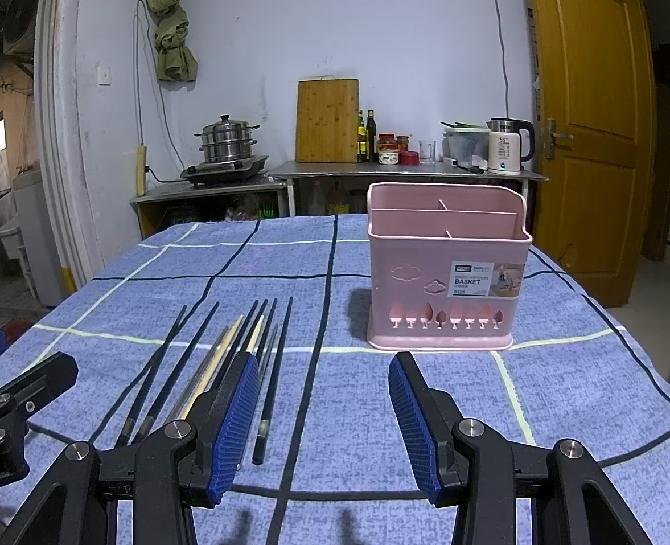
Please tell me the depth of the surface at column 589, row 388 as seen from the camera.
Its depth is about 9.2 in.
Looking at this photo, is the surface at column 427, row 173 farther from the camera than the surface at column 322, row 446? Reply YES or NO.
YES
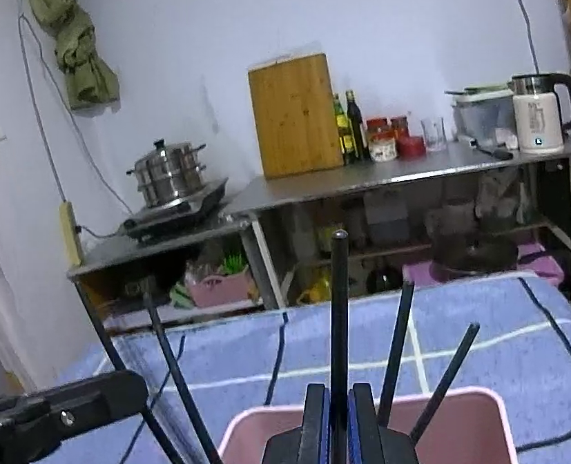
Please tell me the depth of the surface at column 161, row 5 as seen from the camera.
Its depth is about 60.5 in.
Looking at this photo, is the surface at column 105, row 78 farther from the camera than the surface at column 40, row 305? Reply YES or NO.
YES
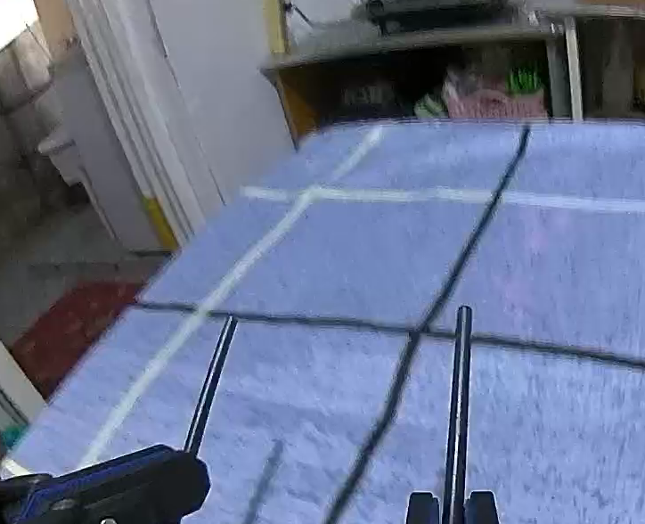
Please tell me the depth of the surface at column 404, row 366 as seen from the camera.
Its depth is about 10.4 in.
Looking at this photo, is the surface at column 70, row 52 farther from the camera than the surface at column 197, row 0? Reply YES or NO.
YES
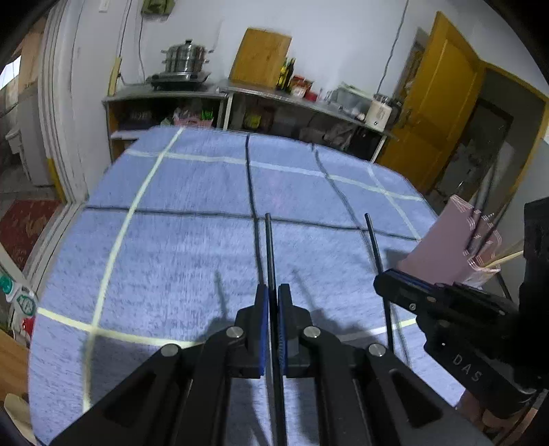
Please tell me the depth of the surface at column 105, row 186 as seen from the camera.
Its depth is about 9.4 in.
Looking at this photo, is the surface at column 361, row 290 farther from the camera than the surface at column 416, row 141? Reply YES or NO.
NO
